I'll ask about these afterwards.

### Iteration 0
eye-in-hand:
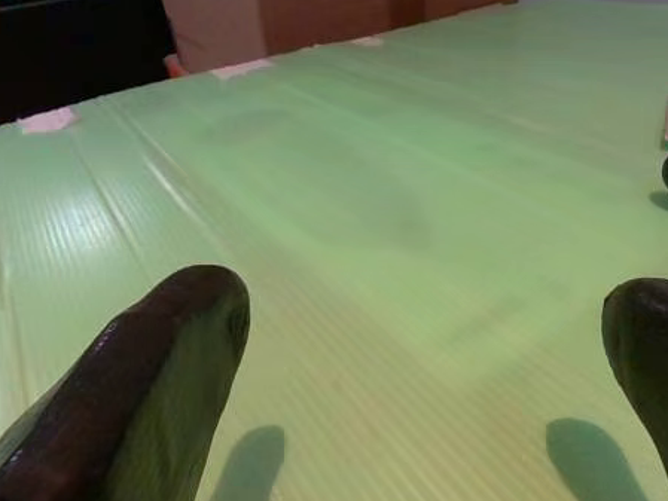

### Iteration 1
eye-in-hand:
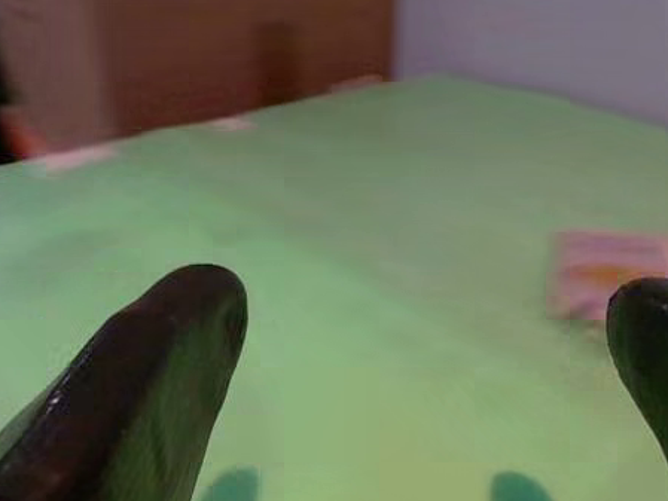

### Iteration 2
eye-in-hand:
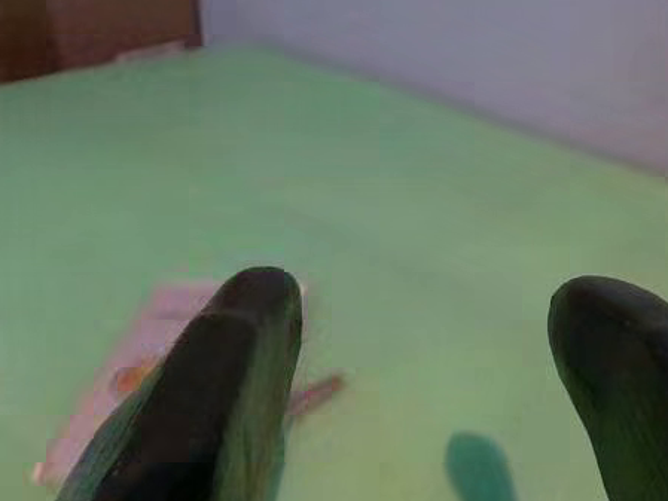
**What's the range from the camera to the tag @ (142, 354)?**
20.1 centimetres

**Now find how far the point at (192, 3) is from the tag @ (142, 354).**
48.6 centimetres

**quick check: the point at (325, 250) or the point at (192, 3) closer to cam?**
the point at (325, 250)

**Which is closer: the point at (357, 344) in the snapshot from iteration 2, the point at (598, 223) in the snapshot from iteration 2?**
the point at (357, 344) in the snapshot from iteration 2

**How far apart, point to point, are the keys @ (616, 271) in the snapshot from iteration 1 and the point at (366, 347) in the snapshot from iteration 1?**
12.8 centimetres

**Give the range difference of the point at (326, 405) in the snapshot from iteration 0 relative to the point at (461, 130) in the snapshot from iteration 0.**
-15.4 centimetres

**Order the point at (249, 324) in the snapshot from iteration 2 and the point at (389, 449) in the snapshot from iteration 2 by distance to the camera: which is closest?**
the point at (249, 324) in the snapshot from iteration 2

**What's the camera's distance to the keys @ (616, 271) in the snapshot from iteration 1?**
26.8 centimetres

